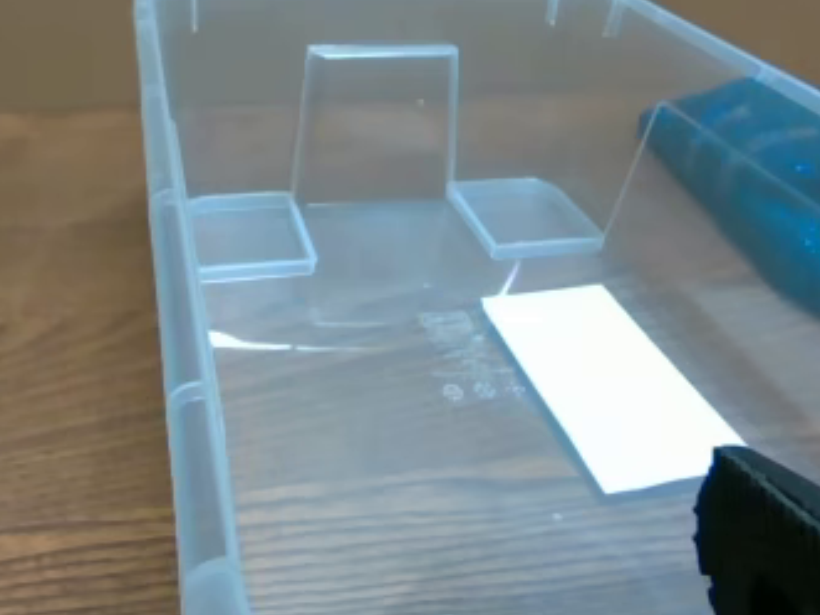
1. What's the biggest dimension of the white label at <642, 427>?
4.6in.
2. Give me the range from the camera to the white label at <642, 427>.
13.4in.
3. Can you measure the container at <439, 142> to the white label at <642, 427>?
8.1in.
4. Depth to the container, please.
19.1in.
